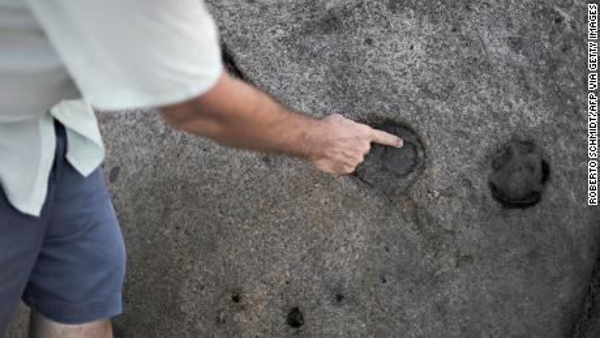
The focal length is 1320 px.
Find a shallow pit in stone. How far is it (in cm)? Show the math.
Location: (393, 159)
Opposite edges: (377, 188), (410, 127)
Apparent span = sqrt((410 - 377)^2 + (188 - 127)^2) = 69 px
Actual span ≈ 12.5 cm
Depth = focal length * actual span / apparent span = 1320 * 12.5 / 69 = 239.1 cm
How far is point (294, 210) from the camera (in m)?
2.41
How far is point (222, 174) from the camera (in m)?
2.44
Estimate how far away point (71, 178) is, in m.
2.05
